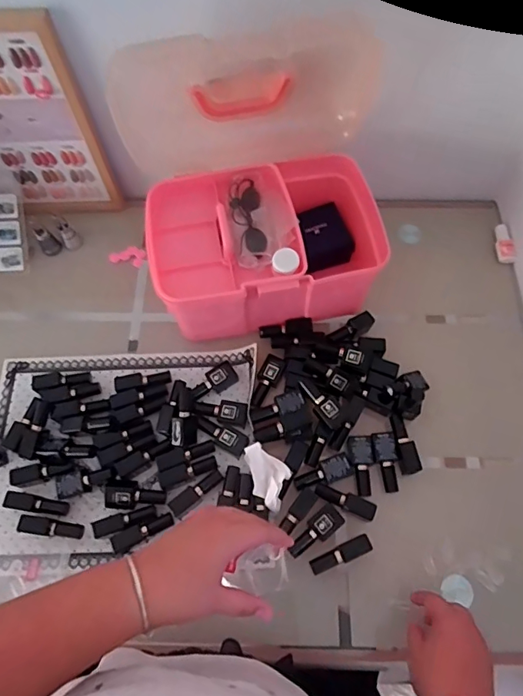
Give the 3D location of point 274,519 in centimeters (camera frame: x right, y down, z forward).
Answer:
(1.6, 22.1, 62.4)

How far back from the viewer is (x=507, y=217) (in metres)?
0.787

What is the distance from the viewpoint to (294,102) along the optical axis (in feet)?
2.082

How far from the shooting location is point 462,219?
2.613ft

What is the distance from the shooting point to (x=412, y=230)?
812 mm

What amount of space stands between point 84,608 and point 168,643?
23.5 cm

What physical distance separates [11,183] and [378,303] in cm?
64.1

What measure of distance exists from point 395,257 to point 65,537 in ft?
2.184

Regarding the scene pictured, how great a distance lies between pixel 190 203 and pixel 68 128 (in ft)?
0.657

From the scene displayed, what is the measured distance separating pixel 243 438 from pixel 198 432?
0.064 meters

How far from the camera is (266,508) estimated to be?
24.46 inches

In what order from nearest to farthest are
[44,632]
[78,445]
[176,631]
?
[44,632], [176,631], [78,445]

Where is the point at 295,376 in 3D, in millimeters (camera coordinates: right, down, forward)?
(48, 40, 678)

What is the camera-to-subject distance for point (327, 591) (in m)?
0.596

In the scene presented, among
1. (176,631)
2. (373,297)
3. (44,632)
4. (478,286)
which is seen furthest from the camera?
(373,297)

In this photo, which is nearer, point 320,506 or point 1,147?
point 320,506

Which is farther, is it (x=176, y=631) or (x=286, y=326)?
(x=286, y=326)

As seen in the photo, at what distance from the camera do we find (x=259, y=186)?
68.5 centimetres

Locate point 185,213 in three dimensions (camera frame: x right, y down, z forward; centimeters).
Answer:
(-10.8, -19.2, 69.0)

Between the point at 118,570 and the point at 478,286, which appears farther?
the point at 478,286

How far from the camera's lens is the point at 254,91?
61.7 centimetres

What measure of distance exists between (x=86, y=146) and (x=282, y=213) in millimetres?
317

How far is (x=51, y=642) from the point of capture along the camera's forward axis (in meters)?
0.349
